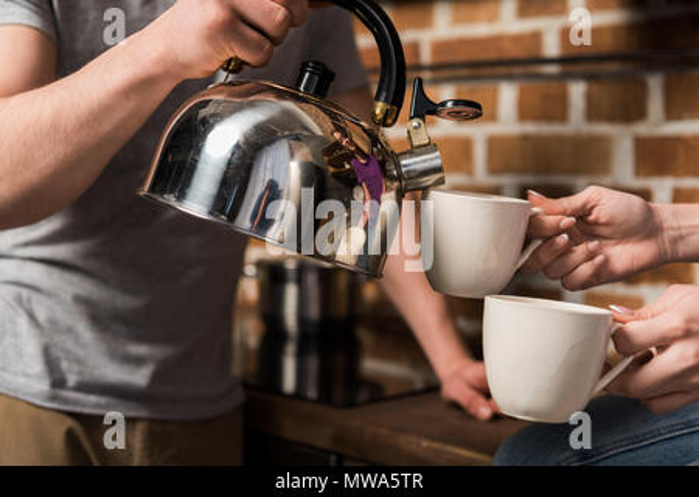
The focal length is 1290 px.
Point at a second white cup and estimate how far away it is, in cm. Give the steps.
Location: (474, 241)
Edges: (423, 253), (539, 212)
Span in pixels = sqrt((539 - 423)^2 + (253 - 212)^2) = 123 px
True span ≈ 9.5 cm
Distance from the camera = focal length * true span / span in pixels = 1290 * 9.5 / 123 = 99.6 cm
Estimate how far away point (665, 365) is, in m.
0.996
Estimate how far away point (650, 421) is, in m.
1.089
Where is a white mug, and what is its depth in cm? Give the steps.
Location: (545, 356)
Edges: (483, 339), (619, 373)
Span in pixels = sqrt((619 - 483)^2 + (373 - 339)^2) = 140 px
True span ≈ 10.3 cm
Distance from the camera = focal length * true span / span in pixels = 1290 * 10.3 / 140 = 94.9 cm
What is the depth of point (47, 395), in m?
1.234
